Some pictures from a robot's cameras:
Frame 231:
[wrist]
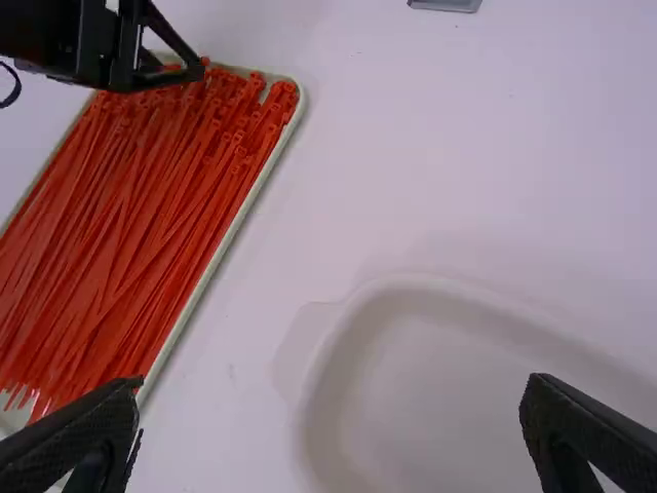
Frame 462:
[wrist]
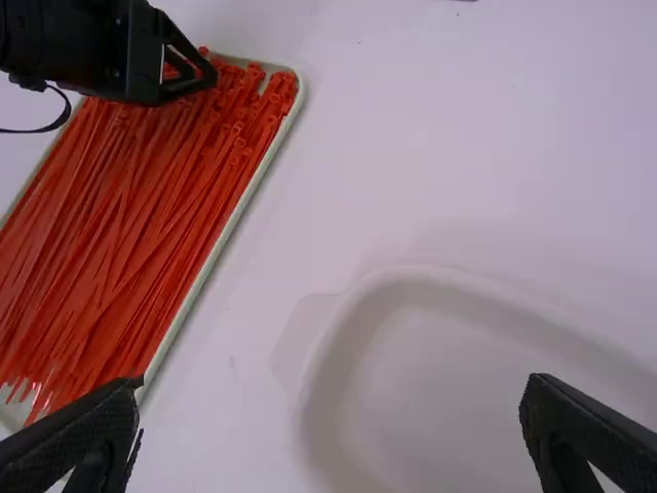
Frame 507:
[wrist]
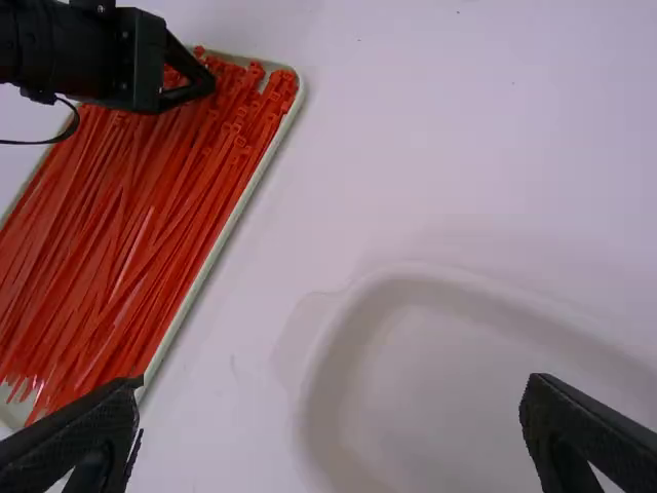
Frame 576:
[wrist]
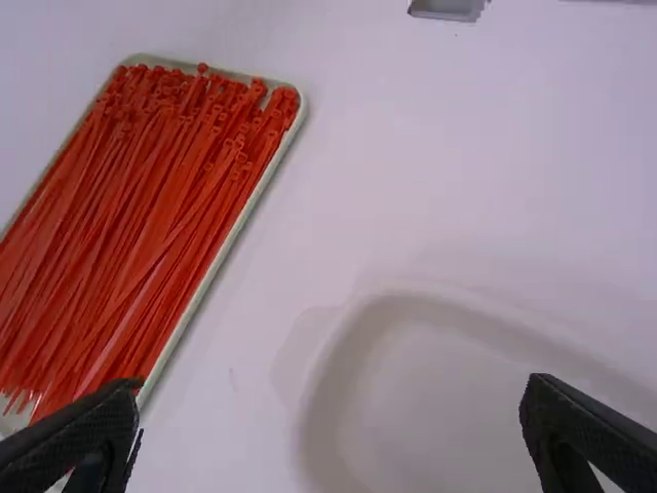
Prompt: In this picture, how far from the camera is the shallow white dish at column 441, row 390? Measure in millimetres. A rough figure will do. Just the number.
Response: 244

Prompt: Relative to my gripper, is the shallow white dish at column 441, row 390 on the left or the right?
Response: right

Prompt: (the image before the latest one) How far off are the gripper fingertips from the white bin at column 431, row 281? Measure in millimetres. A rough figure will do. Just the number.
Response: 152

